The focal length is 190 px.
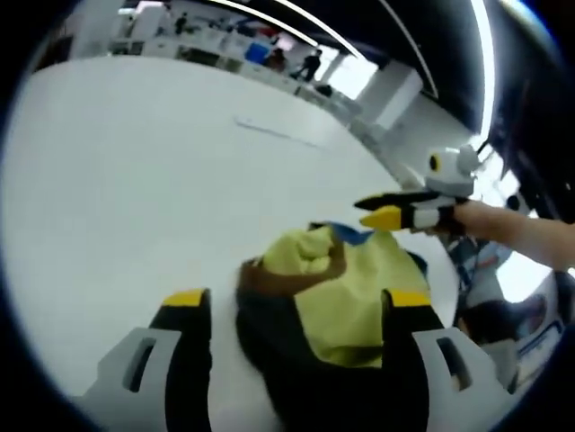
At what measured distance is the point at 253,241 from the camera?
18.3 centimetres

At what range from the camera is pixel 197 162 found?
211mm

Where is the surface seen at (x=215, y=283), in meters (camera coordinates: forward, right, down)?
(0.134, -0.063, 0.058)

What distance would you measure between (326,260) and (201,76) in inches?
25.50

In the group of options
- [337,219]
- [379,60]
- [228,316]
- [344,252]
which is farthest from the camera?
[379,60]

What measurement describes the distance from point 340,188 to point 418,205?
19.7cm

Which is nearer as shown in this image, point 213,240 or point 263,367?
point 263,367

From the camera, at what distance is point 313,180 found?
1.103 ft

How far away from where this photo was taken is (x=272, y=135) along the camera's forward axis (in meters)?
0.384

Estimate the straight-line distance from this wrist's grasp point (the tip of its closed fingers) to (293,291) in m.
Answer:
0.018

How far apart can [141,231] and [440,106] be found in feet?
19.305

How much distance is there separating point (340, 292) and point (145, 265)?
15.2 cm

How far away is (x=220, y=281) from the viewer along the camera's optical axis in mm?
138

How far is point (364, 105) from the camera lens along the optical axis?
12.390ft

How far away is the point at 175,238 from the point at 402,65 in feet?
16.348

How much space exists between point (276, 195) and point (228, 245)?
0.349ft

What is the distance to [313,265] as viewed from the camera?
0.182 metres

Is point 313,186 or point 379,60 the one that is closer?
point 313,186

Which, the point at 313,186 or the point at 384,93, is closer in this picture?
the point at 313,186

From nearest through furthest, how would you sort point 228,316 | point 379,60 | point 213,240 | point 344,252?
point 228,316, point 213,240, point 344,252, point 379,60

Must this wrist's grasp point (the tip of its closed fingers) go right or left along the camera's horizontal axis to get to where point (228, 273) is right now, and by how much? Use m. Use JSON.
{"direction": "left", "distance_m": 0.052}

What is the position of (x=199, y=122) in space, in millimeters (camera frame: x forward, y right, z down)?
(274, -162, -150)

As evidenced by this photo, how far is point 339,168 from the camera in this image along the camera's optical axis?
0.456 m

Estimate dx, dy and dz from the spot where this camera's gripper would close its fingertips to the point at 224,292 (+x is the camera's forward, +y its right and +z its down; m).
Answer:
(0.009, -0.053, 0.014)

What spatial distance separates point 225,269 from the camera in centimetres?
14.8

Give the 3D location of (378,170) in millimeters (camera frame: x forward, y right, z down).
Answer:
(712, 340, -163)

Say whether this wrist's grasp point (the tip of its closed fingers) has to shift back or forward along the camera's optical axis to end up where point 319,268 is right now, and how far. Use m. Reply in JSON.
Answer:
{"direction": "forward", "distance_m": 0.059}
